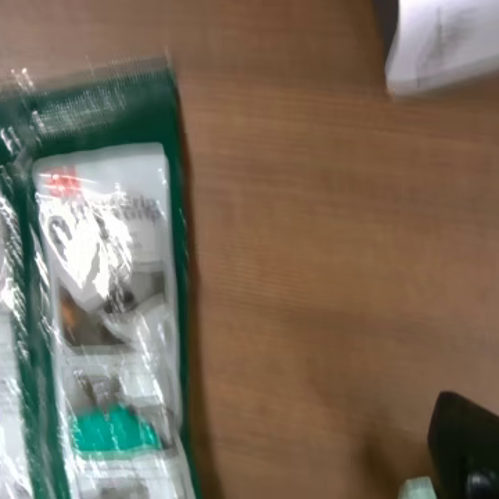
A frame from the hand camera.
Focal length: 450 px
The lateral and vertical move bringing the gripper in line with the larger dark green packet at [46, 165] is 7.8 cm left and 2.0 cm up.
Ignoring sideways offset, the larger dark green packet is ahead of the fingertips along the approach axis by 13.2 cm.
